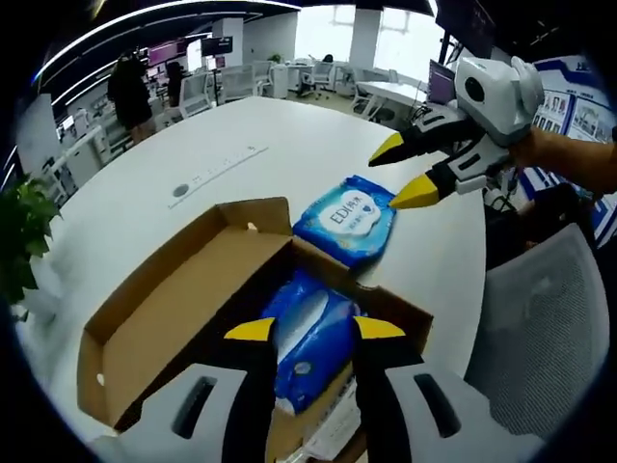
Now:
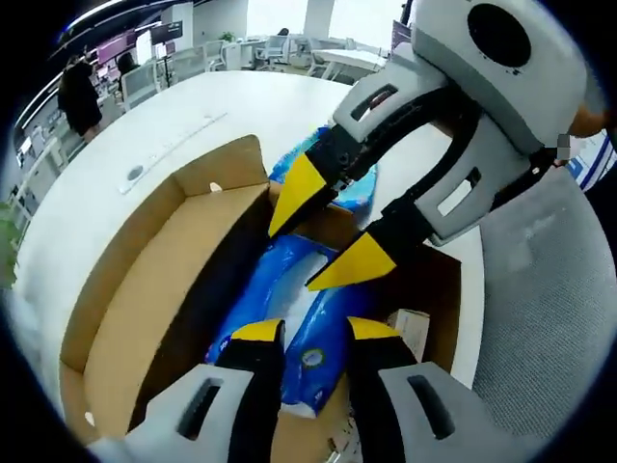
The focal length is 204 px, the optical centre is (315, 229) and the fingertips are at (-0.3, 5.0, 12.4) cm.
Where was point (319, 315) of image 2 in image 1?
[313, 337]
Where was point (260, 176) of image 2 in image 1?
[287, 229]
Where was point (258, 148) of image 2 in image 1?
[287, 208]
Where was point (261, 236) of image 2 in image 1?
[283, 276]
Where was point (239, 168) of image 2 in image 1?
[271, 219]
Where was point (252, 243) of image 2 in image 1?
[274, 278]
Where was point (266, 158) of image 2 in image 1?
[293, 215]
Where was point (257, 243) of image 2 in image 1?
[279, 278]
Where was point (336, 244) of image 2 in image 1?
[337, 288]
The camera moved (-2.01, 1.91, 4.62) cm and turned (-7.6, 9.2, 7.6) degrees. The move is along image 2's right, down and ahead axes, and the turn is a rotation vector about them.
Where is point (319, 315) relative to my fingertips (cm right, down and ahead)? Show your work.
In image 1: (313, 337)
Lens distortion: small
Without the rotation = (313, 337) rotated by (7.6, -9.2, -7.6) degrees = (293, 307)
Parallax in x = 293 - 319 = -26 px
Pixels from centre = 293 - 315 = -22 px
Depth = (focal length × move right - pixels from centre × move ahead) / parallax = (204 × (-2.01) - (-22) × 4.62) / (-26) = (-410.04 - (-101.64)) / (-26) = -308.4 / (-26) = 11.9 cm
Right of the camera ≈ 0.2 cm
Down from the camera ≈ 5.2 cm
Offset = (right, down, depth) - fingertips = (0.2, 5.2, 11.9) - (-0.3, 5.0, 12.4) = (0.5, 0.2, -0.5) cm
If I closed now, would that point be between the fingertips? yes
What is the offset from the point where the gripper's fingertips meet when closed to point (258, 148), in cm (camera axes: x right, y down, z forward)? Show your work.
In image 1: (287, 208)
Lens distortion: too large to triangulate
Depth ≈ 13.2 cm
Right of the camera ≈ -4.0 cm
Down from the camera ≈ -5.8 cm
Offset = (right, down, depth) - fingertips = (-4.0, -5.8, 13.2) - (-0.3, 5.0, 12.4) = (-3.7, -10.8, 0.8) cm
If I closed now, would that point be between the fingertips? no
